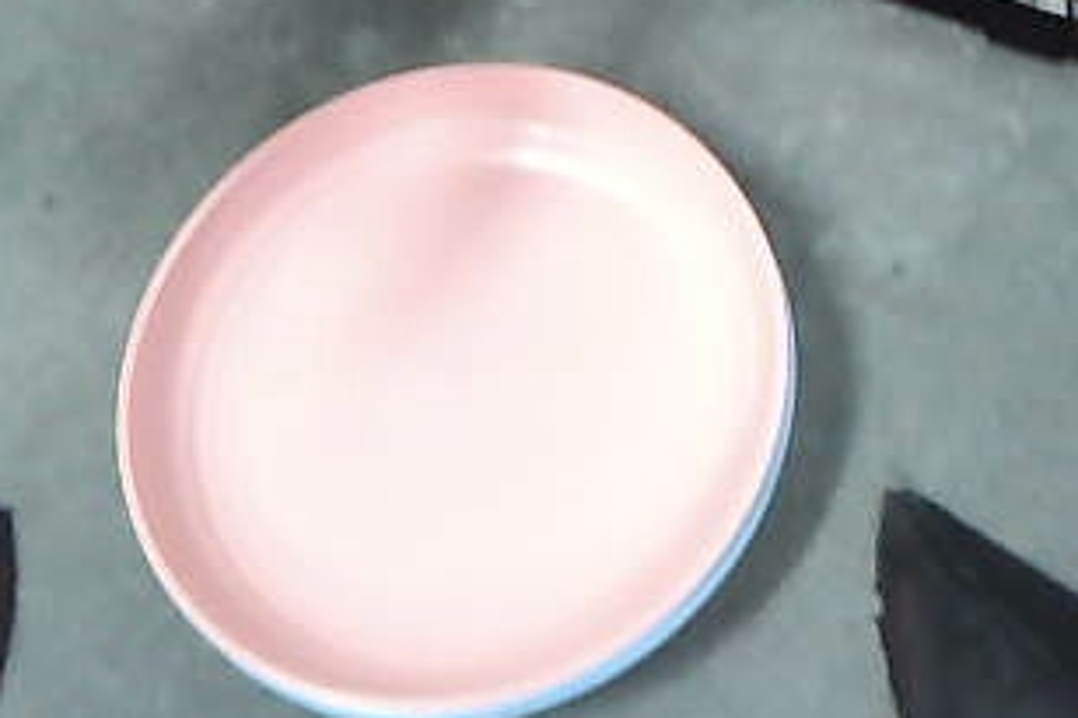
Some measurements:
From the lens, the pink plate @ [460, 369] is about 48 centimeters away.
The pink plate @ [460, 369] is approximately 20 centimeters in width.
